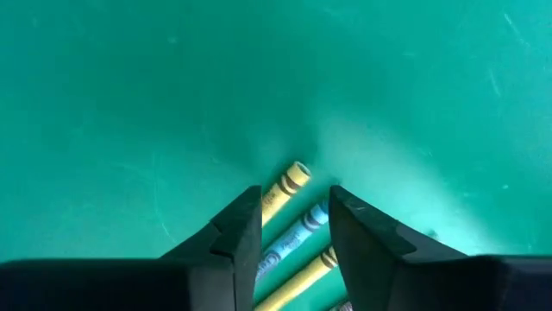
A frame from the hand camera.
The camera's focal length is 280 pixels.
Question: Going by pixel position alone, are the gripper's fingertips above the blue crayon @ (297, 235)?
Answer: yes

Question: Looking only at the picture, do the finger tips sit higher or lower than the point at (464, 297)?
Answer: higher

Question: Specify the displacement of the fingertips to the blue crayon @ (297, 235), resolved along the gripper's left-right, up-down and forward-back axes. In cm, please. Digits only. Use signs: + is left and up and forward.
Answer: (0.0, -2.6, 1.3)

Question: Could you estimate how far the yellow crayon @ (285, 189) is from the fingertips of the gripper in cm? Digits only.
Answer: 1.2

